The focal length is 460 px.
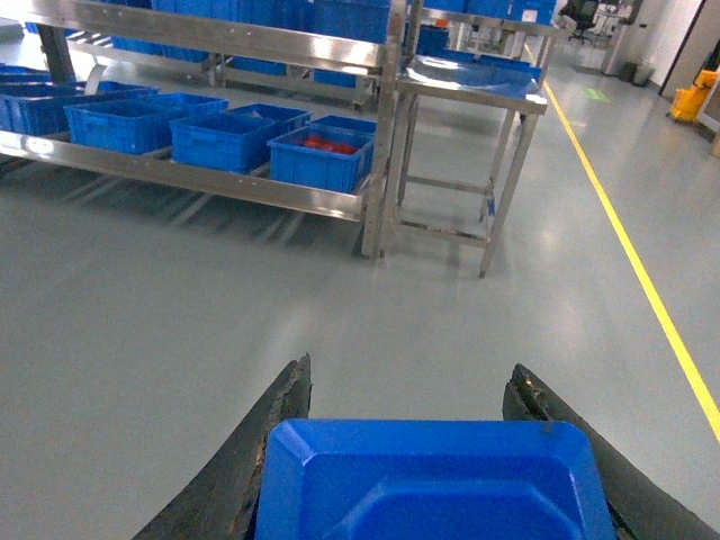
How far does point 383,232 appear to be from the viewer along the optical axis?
203.4 cm

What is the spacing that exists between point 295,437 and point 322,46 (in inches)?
63.84

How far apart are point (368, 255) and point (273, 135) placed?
720 mm

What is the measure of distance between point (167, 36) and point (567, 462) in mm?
1865

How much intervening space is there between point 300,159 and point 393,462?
177.8 cm

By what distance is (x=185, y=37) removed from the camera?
1.539 m

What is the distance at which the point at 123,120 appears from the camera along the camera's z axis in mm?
1795

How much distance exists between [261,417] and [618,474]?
0.189ft

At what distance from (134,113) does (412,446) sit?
8.389 feet

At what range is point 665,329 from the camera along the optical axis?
1.881 m

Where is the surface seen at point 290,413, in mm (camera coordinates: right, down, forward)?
(-15, 25, 88)

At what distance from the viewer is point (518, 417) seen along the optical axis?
9.0 centimetres

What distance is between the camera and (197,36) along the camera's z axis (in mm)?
1528

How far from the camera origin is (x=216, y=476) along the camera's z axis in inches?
2.65

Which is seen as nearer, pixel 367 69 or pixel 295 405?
pixel 295 405

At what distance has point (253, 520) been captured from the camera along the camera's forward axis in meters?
0.062

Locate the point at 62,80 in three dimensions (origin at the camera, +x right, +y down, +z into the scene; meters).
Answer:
(-1.701, -1.123, 2.518)

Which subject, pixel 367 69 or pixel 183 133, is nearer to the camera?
pixel 367 69

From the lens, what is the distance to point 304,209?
183.0 cm

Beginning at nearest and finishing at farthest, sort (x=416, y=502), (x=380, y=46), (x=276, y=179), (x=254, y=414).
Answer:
(x=416, y=502) → (x=254, y=414) → (x=380, y=46) → (x=276, y=179)

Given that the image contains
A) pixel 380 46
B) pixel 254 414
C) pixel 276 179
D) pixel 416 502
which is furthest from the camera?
pixel 276 179

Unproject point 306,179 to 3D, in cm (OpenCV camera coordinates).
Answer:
(-24.4, -40.1, 178.4)
